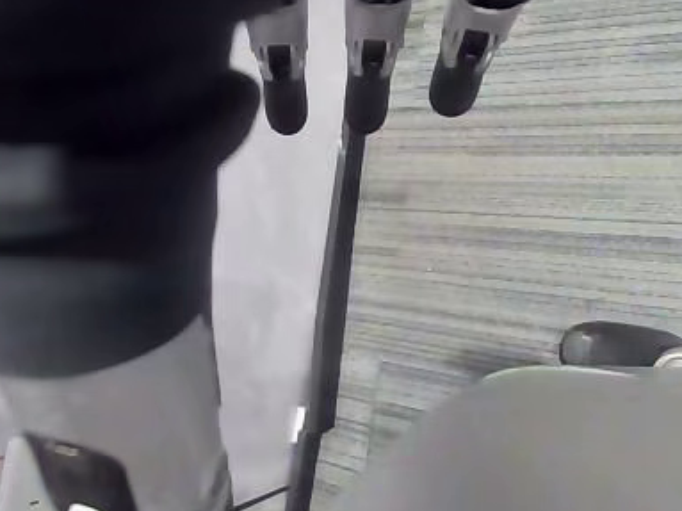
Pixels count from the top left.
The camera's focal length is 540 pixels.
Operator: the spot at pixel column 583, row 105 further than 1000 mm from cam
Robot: No
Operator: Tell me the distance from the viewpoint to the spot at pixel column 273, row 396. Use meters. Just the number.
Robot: 0.611
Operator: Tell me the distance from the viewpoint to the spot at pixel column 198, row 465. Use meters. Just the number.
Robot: 0.073
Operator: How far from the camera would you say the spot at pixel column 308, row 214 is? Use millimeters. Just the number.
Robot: 641
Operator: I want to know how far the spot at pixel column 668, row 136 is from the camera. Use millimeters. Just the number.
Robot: 566
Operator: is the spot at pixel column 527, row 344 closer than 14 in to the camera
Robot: No
